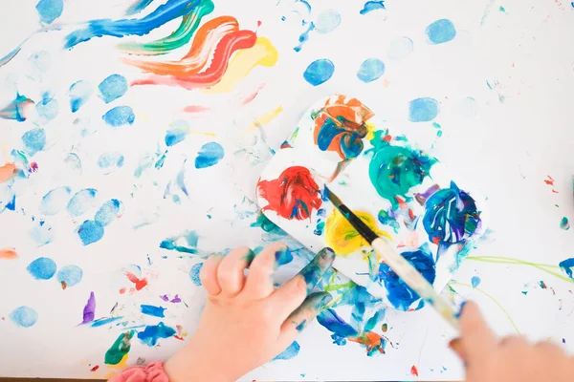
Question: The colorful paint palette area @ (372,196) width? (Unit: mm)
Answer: 100 millimetres

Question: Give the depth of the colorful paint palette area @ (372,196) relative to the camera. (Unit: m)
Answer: 0.510 metres

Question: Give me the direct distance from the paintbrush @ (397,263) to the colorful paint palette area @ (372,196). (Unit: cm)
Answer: 7.1 centimetres

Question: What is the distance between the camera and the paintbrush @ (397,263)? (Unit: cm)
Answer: 45.3 centimetres

